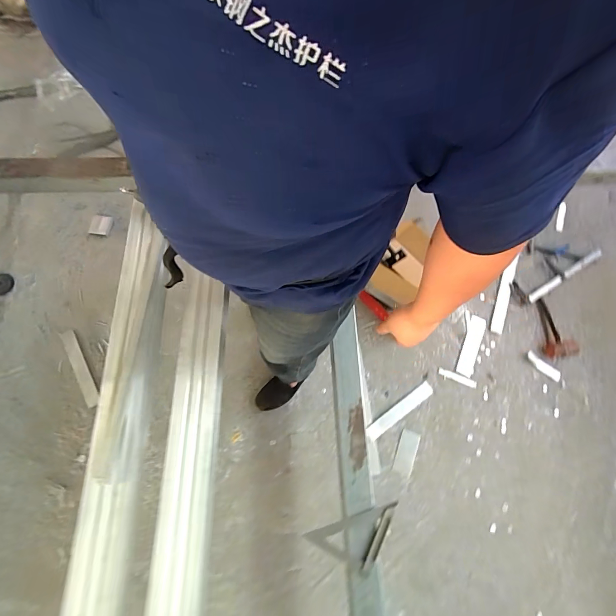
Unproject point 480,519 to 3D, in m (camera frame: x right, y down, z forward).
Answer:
(0.621, 0.761, 1.213)

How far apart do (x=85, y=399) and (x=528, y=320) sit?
183.1 centimetres

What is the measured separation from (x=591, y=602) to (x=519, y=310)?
1.074 meters

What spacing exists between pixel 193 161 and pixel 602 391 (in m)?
1.785

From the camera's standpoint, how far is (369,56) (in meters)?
0.134

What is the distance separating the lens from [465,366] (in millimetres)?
1373

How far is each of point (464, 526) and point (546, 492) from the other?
341mm

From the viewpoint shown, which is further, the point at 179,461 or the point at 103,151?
the point at 103,151

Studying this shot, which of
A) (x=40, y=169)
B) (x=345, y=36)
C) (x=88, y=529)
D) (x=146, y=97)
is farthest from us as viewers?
(x=40, y=169)

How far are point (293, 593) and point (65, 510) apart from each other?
84.6cm

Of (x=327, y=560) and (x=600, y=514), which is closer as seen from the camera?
(x=327, y=560)

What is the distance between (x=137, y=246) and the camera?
0.941 meters

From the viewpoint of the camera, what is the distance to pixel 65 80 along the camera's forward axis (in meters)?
1.801

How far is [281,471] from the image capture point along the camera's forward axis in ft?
4.054

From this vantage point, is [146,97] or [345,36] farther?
[146,97]

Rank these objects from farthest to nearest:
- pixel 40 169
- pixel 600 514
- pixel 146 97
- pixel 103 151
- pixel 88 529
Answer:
pixel 103 151 > pixel 600 514 > pixel 40 169 > pixel 88 529 > pixel 146 97

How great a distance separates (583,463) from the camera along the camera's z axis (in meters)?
1.303

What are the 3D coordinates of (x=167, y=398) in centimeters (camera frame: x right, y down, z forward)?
(-53.5, 34.5, 128.3)

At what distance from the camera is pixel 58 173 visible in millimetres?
1091

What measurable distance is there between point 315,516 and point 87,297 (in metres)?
1.264

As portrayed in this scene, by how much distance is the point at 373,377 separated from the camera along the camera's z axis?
1346 mm

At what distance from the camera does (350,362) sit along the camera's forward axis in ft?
3.313

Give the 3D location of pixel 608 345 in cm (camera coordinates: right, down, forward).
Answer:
(135.1, 16.8, 151.7)
